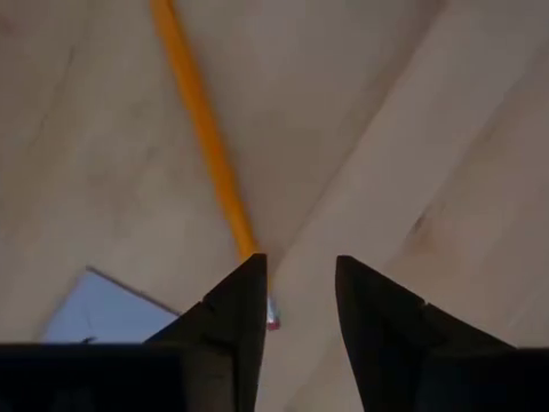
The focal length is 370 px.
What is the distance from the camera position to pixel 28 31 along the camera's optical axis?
112 mm

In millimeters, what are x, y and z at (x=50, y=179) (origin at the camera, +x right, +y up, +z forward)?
(-77, 9, 126)

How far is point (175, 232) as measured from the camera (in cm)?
14.3

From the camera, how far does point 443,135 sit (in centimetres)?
15.6

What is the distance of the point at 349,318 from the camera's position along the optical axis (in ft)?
0.292

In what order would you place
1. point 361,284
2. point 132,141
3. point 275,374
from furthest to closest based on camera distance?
point 275,374 > point 132,141 > point 361,284

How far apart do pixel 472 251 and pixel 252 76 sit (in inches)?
5.28

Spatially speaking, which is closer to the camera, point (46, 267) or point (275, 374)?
point (46, 267)

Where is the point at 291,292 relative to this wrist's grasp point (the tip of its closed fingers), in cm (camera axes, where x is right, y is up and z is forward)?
(-0.2, -1.8, 5.5)

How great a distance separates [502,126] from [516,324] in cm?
11.6

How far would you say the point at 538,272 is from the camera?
0.196 m

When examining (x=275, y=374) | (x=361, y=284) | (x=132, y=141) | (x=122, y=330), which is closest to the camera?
(x=361, y=284)

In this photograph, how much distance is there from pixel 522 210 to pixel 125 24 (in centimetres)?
18.8

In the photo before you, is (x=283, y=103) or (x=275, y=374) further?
(x=275, y=374)

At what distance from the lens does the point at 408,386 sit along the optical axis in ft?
0.201

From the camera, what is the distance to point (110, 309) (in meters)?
0.146

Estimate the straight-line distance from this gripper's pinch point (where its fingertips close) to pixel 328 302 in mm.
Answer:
68

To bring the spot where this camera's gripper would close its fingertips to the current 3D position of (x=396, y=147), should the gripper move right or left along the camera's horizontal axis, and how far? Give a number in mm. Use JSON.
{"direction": "right", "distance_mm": 41}

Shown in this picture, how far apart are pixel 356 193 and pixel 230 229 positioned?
0.178 feet

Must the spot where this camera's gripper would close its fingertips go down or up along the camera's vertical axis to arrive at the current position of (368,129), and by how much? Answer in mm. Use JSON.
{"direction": "up", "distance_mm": 50}

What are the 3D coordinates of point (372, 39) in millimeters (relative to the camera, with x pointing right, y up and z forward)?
(36, 62, 137)

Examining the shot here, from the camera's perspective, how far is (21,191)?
12.5 centimetres

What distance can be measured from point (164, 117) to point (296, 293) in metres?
0.093

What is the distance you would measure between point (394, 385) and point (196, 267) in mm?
99

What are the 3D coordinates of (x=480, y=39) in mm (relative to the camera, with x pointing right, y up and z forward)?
(82, 66, 147)

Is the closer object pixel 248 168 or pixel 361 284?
pixel 361 284

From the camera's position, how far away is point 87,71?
11.9 centimetres
